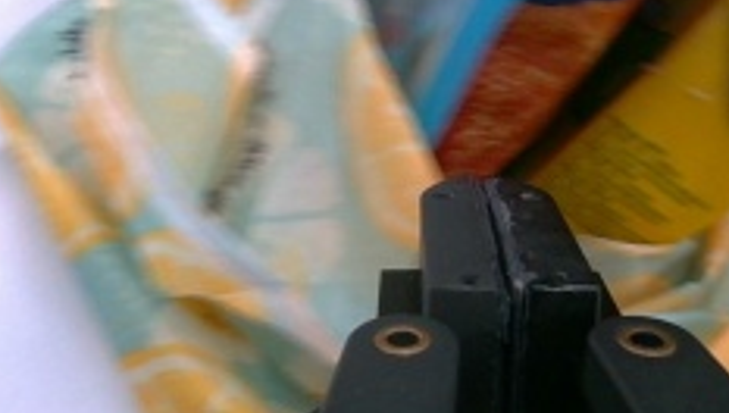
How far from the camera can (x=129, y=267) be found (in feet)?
0.480

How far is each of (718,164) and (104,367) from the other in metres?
0.146

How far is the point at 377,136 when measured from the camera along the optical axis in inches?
5.08

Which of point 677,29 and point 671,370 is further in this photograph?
point 677,29

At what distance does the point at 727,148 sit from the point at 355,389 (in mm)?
117

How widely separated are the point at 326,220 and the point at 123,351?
0.170 ft

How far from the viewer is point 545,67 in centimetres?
13.5

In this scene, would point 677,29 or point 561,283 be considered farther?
point 677,29

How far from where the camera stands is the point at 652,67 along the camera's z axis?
0.142 meters

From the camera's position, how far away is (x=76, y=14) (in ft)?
0.572

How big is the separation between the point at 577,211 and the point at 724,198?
0.120 ft

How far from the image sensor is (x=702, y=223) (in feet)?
0.525

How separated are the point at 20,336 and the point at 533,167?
0.428 ft

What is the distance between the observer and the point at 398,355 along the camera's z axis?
7.0cm

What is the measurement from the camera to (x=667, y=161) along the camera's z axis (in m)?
0.153

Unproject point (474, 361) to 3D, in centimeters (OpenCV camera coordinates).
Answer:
(1.3, 1.8, 7.8)

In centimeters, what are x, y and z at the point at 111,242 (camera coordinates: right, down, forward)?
(-5.3, 0.8, 14.8)

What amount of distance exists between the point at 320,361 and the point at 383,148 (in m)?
0.041

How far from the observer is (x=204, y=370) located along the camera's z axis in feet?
0.450

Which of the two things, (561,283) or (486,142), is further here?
(486,142)

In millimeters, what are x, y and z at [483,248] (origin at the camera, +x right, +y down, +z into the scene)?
(15, 5, 87)

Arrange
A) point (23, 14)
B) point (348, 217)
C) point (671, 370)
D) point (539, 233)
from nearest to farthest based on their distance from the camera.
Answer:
point (671, 370)
point (539, 233)
point (348, 217)
point (23, 14)

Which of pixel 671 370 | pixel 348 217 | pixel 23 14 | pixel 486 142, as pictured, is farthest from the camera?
pixel 23 14
